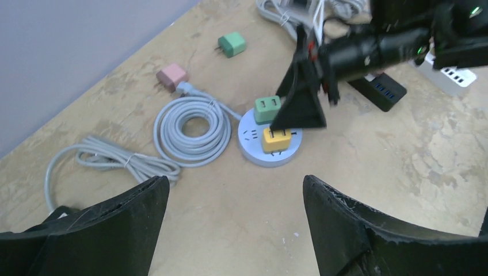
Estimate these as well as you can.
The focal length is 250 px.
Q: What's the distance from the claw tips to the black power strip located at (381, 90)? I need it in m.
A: Around 0.425 m, I'd say.
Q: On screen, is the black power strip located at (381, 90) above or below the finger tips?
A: The black power strip located at (381, 90) appears above the finger tips in the picture.
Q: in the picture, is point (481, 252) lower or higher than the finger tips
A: In the picture, point (481, 252) appears lower than the finger tips.
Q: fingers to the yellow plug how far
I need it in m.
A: The gap is 0.221 m.
